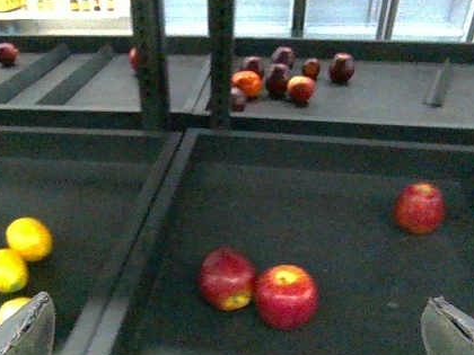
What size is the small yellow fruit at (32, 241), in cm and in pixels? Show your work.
Physical size: about 7.8 cm
Opposite edges: (13, 222), (46, 255)
Apparent size = sqrt((46 - 13)^2 + (255 - 222)^2) = 47 px
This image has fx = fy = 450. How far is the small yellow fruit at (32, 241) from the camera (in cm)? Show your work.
Distance from the camera = focal length * physical size / apparent size = 450 * 7.8 / 47 = 74.7 cm
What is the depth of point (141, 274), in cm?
60.1
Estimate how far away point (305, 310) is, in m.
0.577
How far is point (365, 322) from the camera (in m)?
0.614
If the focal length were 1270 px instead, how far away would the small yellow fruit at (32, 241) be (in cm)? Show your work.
Distance from the camera = focal length * physical size / apparent size = 1270 * 7.8 / 47 = 210.8 cm
